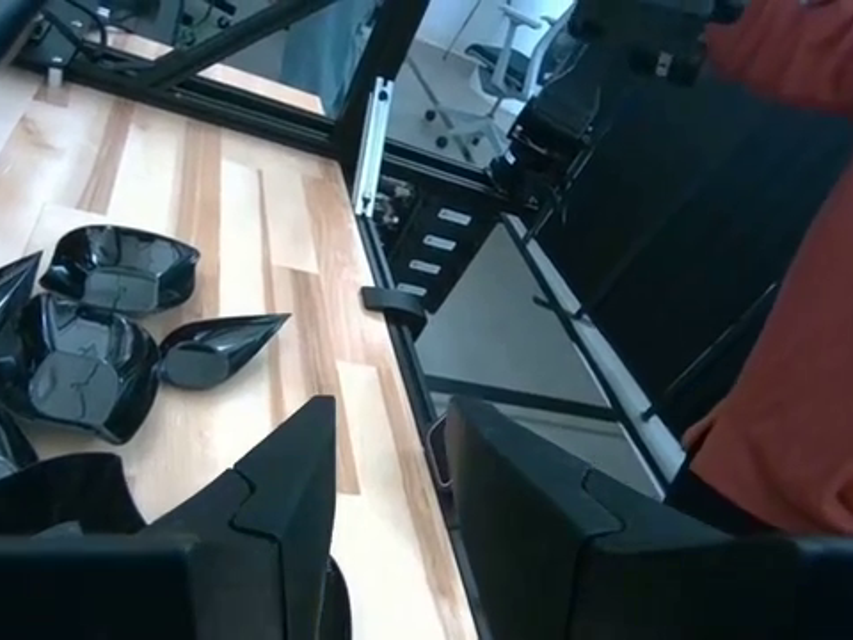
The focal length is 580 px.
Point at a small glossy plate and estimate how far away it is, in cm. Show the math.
Pixel: (123, 269)
Opposite edges: (55, 252), (195, 287)
Span in pixels = √((195 - 55)² + (287 - 252)²) = 144 px
Actual span ≈ 8.8 cm
Distance from the camera = focal length · actual span / span in pixels = 580 · 8.8 / 144 = 35.4 cm
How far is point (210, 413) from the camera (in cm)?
34.8
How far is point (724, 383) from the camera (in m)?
1.932
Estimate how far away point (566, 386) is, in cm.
214.5
